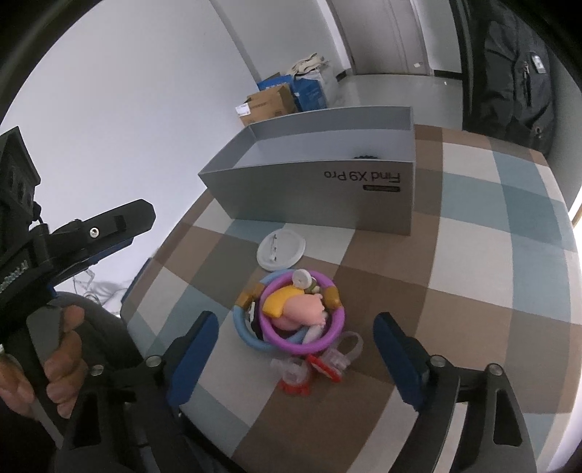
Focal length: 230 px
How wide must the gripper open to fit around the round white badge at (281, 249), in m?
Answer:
0.04
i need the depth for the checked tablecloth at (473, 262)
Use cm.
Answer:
12
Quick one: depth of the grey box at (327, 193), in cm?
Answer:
15
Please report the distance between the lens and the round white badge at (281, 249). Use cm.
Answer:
18
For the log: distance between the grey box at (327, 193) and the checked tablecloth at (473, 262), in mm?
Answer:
112
